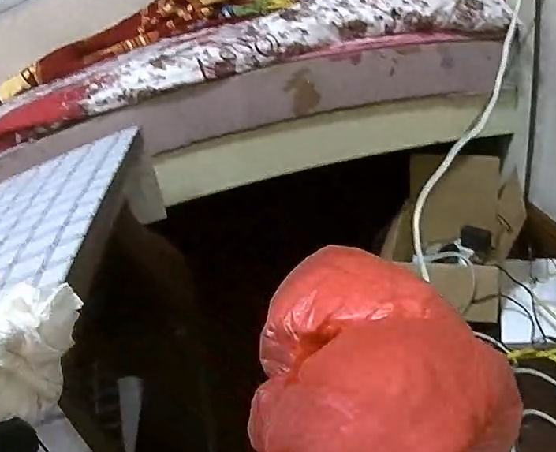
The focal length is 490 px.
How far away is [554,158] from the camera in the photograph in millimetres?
868

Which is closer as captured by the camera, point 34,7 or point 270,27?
point 270,27

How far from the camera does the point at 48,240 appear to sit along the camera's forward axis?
1.328ft

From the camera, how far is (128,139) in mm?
650

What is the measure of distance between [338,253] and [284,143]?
722mm

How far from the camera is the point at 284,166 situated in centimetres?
87.0

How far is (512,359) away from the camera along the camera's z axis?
686 mm

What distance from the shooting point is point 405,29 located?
80.4 centimetres

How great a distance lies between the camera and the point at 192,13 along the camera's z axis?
1508mm

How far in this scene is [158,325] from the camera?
809mm

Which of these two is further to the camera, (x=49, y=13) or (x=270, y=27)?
(x=49, y=13)

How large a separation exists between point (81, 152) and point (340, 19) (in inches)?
18.65

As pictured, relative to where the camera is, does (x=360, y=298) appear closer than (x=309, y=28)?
Yes

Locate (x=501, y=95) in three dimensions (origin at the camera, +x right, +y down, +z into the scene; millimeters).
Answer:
(419, -277, 867)

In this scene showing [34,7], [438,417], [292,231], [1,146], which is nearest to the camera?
[438,417]

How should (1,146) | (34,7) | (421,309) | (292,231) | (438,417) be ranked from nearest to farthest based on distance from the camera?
(438,417) → (421,309) → (1,146) → (292,231) → (34,7)

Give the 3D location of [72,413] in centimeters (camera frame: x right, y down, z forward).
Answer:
(-13.3, 10.6, 26.8)

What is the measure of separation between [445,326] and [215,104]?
29.00 inches

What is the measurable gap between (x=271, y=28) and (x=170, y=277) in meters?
0.448

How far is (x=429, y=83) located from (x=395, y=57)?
0.084 m

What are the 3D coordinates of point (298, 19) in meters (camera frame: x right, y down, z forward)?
(0.019, -0.366, 0.805)

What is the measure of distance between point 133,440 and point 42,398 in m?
0.539

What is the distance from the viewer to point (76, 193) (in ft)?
1.648
